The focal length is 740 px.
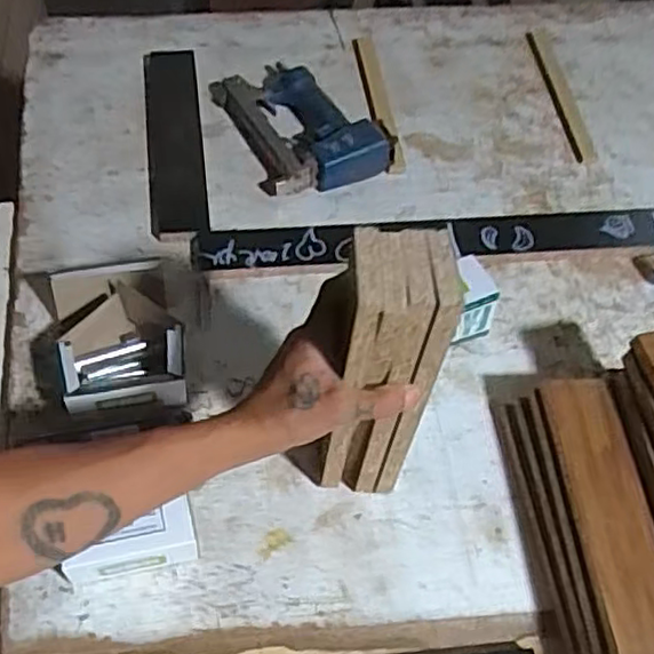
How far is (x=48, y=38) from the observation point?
100.8 cm

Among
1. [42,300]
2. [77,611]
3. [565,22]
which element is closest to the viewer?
[77,611]

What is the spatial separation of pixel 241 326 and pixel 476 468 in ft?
0.909

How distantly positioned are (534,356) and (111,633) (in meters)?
0.504

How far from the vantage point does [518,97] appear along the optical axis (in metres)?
1.045

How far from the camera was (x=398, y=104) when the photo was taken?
99.2cm

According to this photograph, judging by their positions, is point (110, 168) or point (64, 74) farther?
point (64, 74)

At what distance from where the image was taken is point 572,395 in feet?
2.289

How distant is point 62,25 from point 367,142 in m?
0.473

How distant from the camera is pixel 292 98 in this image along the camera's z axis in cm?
96.8

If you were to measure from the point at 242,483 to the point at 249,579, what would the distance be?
0.299 feet

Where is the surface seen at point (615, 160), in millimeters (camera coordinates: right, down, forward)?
(348, -196, 988)

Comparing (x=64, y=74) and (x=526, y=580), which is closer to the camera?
(x=526, y=580)

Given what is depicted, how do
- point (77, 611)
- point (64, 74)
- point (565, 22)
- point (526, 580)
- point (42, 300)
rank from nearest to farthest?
point (77, 611), point (526, 580), point (42, 300), point (64, 74), point (565, 22)

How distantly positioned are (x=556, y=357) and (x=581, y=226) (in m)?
0.184

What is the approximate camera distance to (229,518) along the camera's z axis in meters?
0.650

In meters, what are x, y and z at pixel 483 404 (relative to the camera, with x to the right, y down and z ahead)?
(0.153, 0.081, 0.755)

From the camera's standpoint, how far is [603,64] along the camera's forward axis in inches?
43.70

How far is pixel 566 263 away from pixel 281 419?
482 mm

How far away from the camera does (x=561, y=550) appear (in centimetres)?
64.2

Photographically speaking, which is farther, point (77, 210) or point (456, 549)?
point (77, 210)

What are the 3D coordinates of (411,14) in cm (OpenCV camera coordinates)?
(11.1, -43.4, 113.7)

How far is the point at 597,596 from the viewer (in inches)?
23.83
